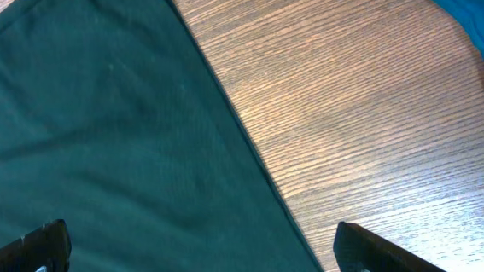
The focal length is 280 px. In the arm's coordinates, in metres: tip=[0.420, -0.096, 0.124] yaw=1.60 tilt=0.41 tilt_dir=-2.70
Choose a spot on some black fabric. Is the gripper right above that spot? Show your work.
Black fabric: at (94, 138)
Where the gripper would land: (237, 166)
Gap right in the image: about -0.130 m
Gap up in the image: about 0.021 m
Image right, in the arm's axes = (cos(yaw), sin(yaw)) = (cos(1.60), sin(1.60)) = (-0.029, 1.000)
Image up, in the arm's axes = (-sin(yaw), cos(yaw)) = (-1.000, -0.029)
Move = gap right * image right + gap up * image up = -0.130 * (-0.029, 1.000) + 0.021 * (-1.000, -0.029) = (-0.017, -0.131) m
New position = tip + move = (0.420, -0.096) + (-0.017, -0.131) = (0.403, -0.227) m
Length of the move = sqrt((-0.017)^2 + (-0.131)^2) = 0.132 m
Lined up (within 0.02 m)? 0.132 >= 0.02, so no
